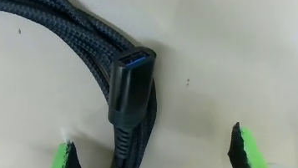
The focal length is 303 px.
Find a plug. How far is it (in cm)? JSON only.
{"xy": [131, 89], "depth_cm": 11.9}
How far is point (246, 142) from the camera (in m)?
0.12
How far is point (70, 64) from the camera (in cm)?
14.1
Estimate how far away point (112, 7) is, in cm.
12.9
